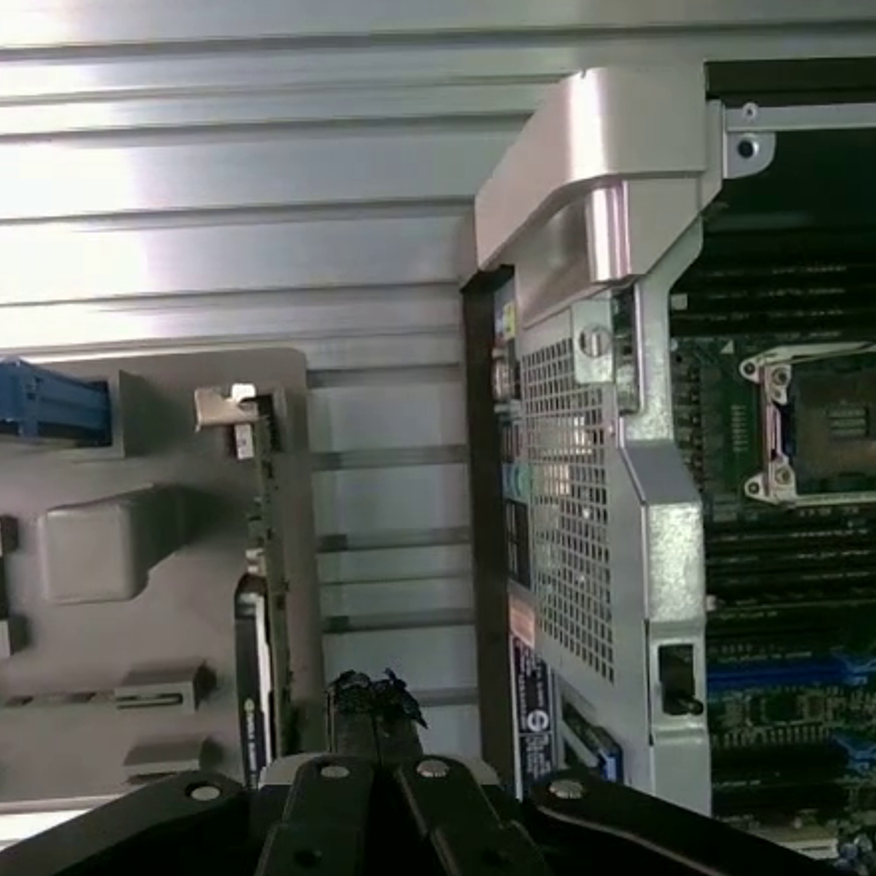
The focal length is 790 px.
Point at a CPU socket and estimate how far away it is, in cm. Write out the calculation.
Location: (847, 406)
Opposite edges: (839, 343), (846, 502)
Size in pixels = sqrt((846 - 839)^2 + (502 - 343)^2) = 159 px
Actual size: about 7.5 cm
Depth = focal length * actual size / size in pixels = 790 * 7.5 / 159 = 37.3 cm
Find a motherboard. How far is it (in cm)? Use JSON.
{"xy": [821, 344], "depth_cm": 36.3}
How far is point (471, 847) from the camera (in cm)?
8.5
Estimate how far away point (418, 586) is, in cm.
38.3
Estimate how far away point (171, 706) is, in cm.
35.2
